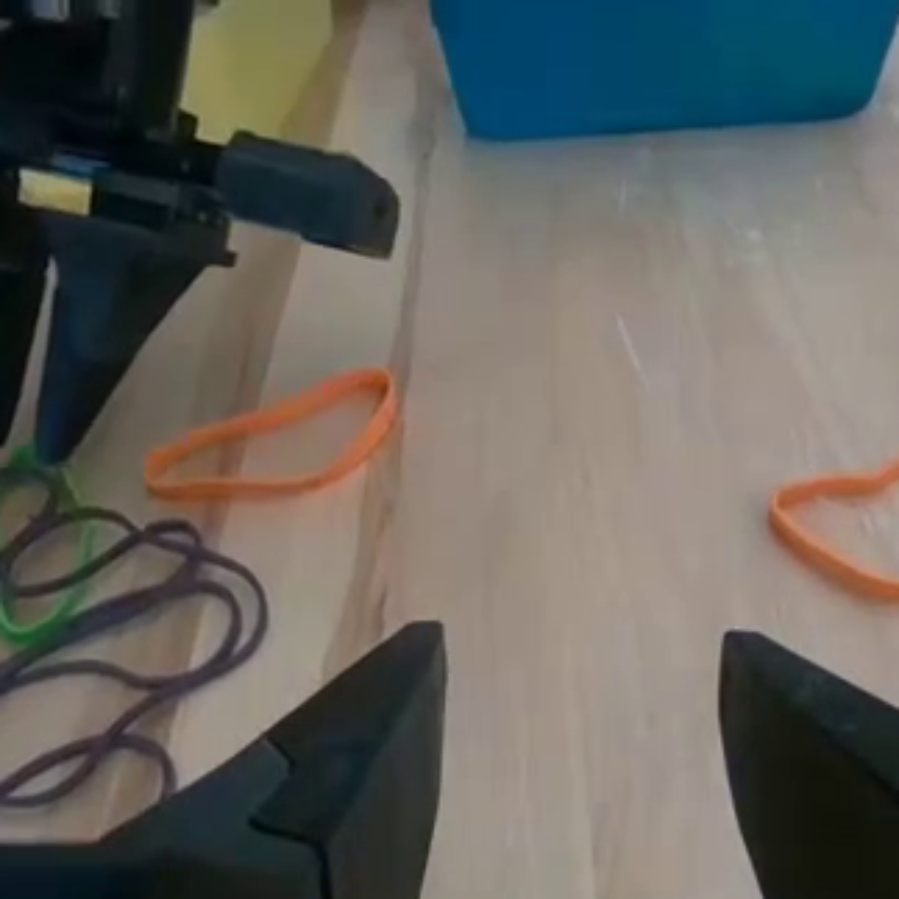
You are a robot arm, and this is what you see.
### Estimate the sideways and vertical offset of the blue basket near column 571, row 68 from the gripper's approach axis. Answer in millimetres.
15 mm to the right, 92 mm up

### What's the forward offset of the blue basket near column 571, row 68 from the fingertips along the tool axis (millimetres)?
about 292 mm

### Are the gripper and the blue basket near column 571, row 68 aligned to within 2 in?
nope

